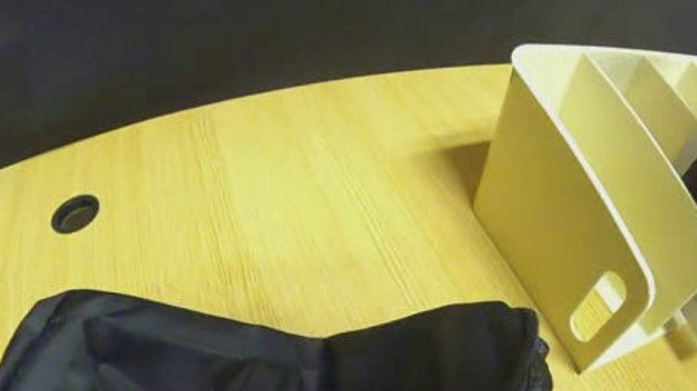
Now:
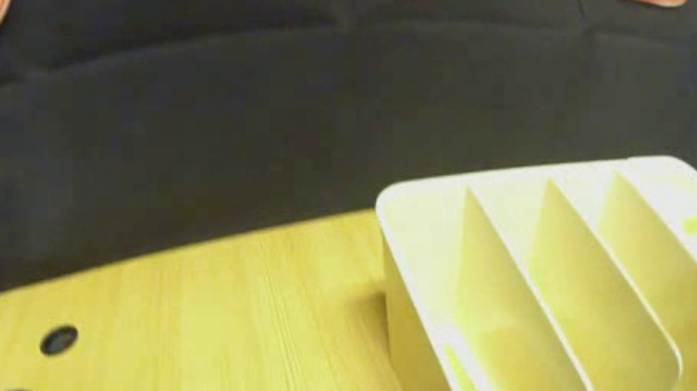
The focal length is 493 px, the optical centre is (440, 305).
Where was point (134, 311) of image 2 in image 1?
[167, 173]
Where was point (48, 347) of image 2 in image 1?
[62, 222]
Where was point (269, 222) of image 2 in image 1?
[311, 81]
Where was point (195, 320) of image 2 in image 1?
[249, 180]
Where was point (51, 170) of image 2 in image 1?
[82, 17]
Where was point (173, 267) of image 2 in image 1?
[206, 126]
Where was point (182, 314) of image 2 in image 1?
[231, 174]
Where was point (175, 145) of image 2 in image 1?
out of view
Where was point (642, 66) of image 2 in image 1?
out of view
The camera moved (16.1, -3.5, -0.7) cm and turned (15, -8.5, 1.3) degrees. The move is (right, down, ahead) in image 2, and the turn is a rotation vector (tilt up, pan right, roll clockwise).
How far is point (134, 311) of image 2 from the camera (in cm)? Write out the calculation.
Match in image 1: (167, 173)
Lens distortion: too large to triangulate
Depth by eye ≈ 54.1 cm
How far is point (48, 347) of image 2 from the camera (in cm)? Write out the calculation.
Match in image 1: (62, 222)
Lens distortion: too large to triangulate
Depth by eye ≈ 48.4 cm
